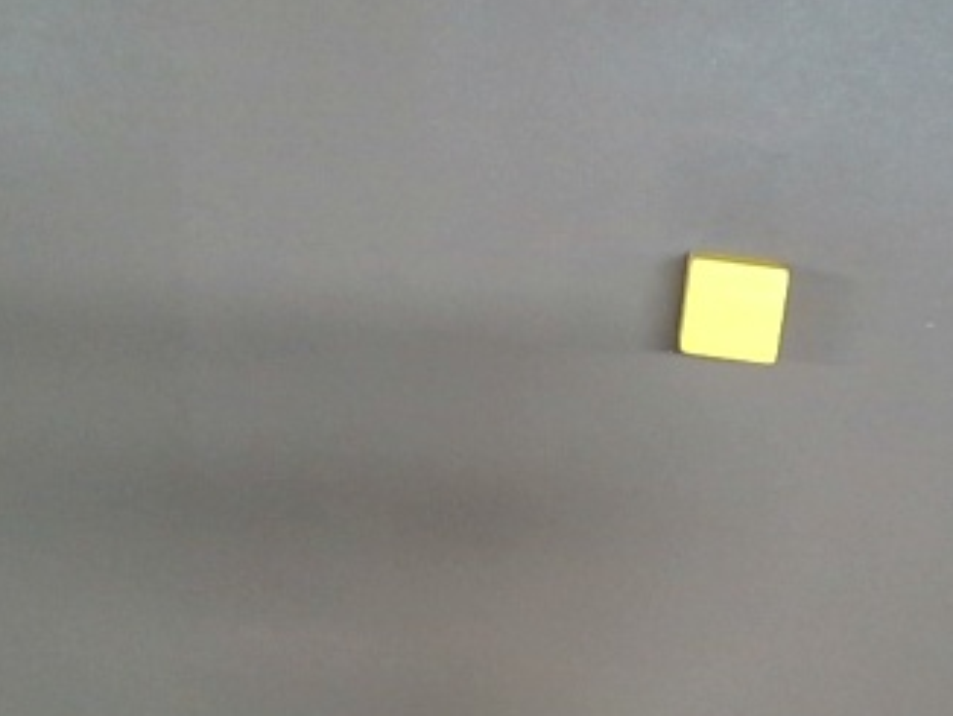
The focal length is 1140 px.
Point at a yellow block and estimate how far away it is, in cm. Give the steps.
Position in the image: (732, 293)
Edges: (728, 357), (740, 258)
Apparent size = √((740 - 728)² + (357 - 258)²) = 100 px
Actual size ≈ 5.0 cm
Distance from the camera = focal length · actual size / apparent size = 1140 · 5.0 / 100 = 57.0 cm
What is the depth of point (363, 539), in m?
0.649
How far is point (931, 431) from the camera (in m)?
0.630
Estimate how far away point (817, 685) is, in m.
0.663
